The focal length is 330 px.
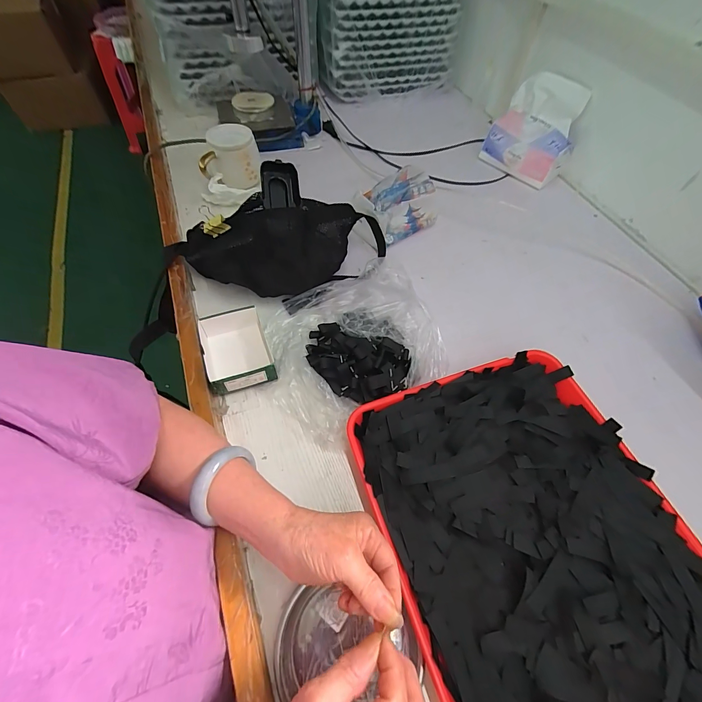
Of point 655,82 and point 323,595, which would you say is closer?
point 323,595

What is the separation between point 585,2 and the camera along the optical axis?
596mm

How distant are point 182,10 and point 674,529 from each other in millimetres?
1108

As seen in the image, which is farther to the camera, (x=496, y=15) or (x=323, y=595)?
(x=496, y=15)

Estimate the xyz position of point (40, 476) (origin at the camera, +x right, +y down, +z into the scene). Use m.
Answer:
(-0.179, 0.073, 0.191)

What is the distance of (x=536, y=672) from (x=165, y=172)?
87.9 cm

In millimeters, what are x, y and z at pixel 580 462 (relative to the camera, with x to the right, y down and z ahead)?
(259, 126, 375)

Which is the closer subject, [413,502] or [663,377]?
[413,502]

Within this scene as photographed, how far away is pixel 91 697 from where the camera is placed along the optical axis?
0.179m

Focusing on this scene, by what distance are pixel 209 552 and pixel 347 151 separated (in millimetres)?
791

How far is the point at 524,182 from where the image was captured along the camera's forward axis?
2.270ft

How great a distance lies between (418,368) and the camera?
434 mm

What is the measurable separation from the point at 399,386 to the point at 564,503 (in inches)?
8.39

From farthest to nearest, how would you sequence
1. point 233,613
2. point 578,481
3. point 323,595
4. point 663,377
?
point 663,377, point 578,481, point 323,595, point 233,613

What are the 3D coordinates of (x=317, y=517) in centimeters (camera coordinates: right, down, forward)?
(-2.8, 14.1, 28.1)

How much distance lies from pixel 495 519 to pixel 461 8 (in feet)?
3.394

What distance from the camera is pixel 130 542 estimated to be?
21.7 centimetres

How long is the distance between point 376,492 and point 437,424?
0.109 metres

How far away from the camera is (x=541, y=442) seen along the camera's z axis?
0.392 metres

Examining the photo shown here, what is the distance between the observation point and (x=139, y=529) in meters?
0.229

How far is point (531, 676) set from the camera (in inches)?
11.46

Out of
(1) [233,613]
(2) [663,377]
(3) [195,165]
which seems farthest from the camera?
(3) [195,165]

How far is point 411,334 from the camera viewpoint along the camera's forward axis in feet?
1.487
